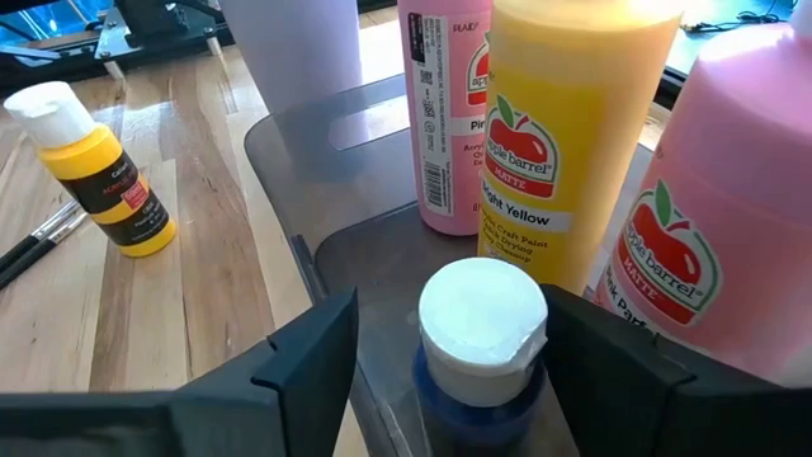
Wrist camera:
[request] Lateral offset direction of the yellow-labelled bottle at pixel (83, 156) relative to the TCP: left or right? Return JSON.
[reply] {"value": "left"}
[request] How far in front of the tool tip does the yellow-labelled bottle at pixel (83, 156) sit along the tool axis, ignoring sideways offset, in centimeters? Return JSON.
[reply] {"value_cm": 10.2}
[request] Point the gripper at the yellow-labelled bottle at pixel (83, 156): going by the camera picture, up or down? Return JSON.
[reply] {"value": "up"}
